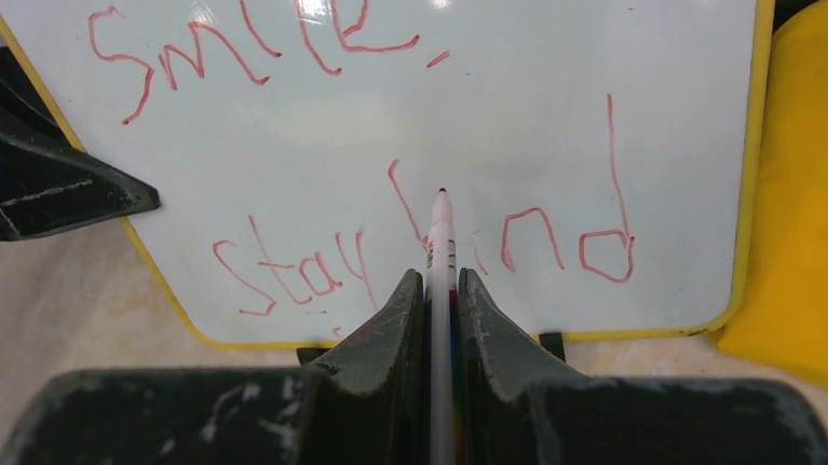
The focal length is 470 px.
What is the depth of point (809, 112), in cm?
27.6
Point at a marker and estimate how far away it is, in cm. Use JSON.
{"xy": [439, 256], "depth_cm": 15.1}
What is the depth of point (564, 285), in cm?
25.6
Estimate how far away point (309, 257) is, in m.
0.28
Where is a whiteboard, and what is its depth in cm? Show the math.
Pixel: (307, 87)
Edges: (86, 149), (755, 149)
Span in pixels = 755 - 86 = 669 px
True span ~ 34.8 cm
Distance = focal length * true span / span in pixels = 470 * 34.8 / 669 = 24.4 cm
